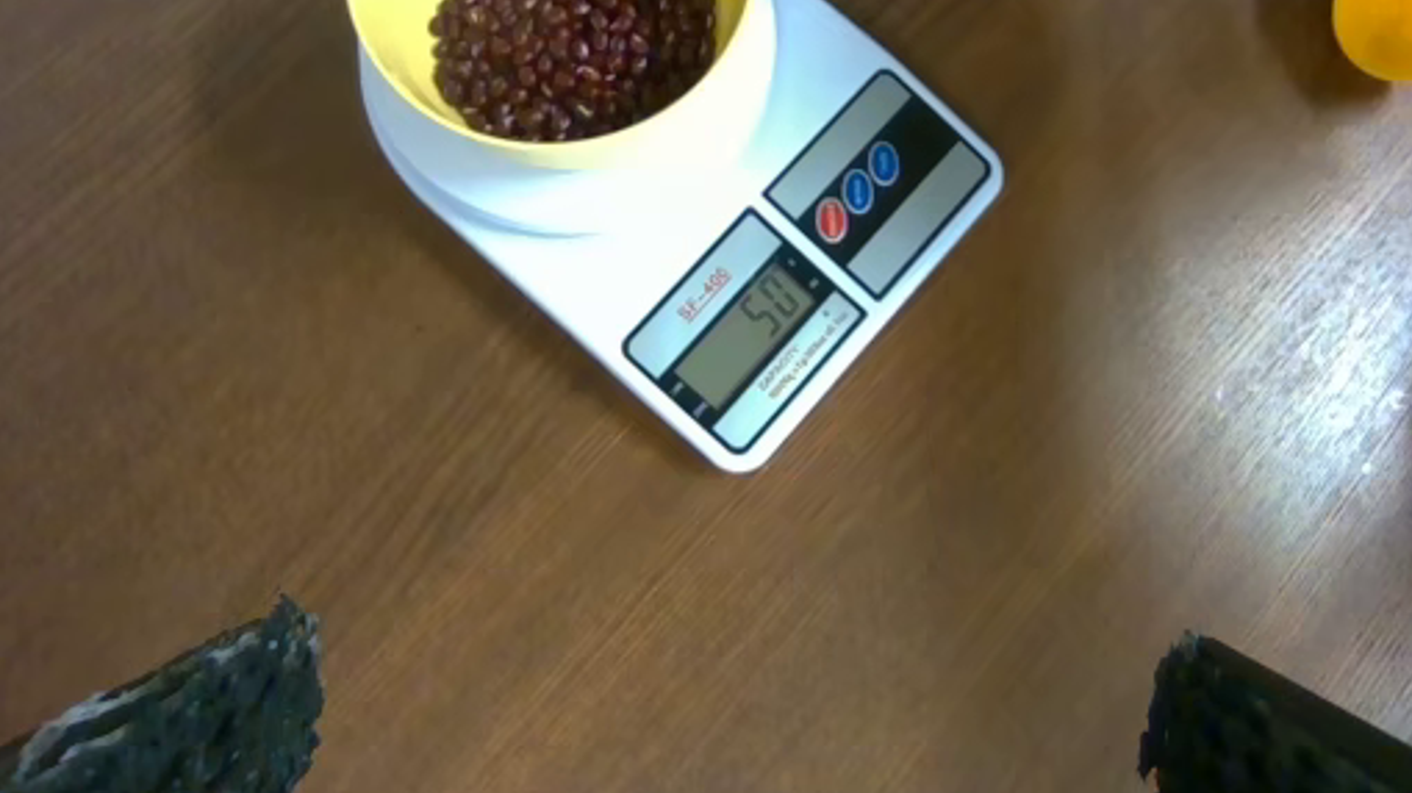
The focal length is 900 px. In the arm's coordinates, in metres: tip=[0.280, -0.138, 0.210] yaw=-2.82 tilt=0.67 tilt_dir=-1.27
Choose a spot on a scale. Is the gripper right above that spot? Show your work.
Scale: at (728, 275)
Where the gripper would land: (734, 595)
Offset right in the picture ≈ -0.003 m
Offset up in the picture ≈ 0.107 m
Picture right, in the arm's axes = (cos(yaw), sin(yaw)) = (cos(-2.82), sin(-2.82)) = (-0.949, -0.316)
Picture up, in the arm's axes = (-sin(yaw), cos(yaw)) = (0.316, -0.949)
Move = offset right × picture right + offset up × picture up = -0.003 × (-0.949, -0.316) + 0.107 × (0.316, -0.949) = (0.037, -0.101) m
Goal = tip + move = (0.280, -0.138) + (0.037, -0.101) = (0.317, -0.239) m
Length of the move = √(0.037² + (-0.101)²) = 0.108 m
Lined up (within 0.02 m)? 0.108 ≥ 0.02, so no
